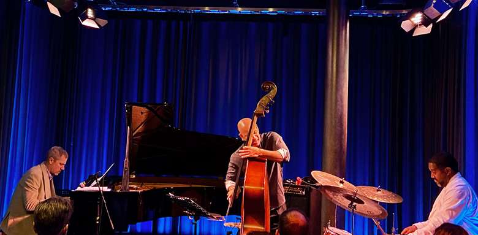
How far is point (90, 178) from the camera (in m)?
5.324
